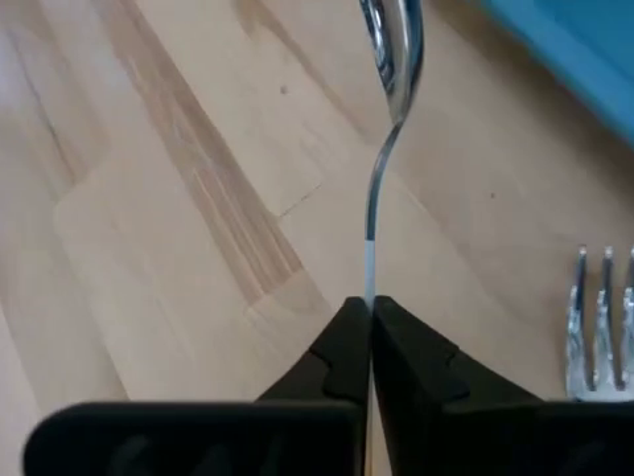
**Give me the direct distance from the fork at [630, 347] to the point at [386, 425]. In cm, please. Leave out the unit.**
7.9

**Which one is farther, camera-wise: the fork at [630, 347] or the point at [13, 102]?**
point at [13, 102]

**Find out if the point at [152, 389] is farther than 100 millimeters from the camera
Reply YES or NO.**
YES

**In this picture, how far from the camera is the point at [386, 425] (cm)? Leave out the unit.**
8.5

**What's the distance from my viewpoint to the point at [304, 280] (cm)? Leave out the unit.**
15.3

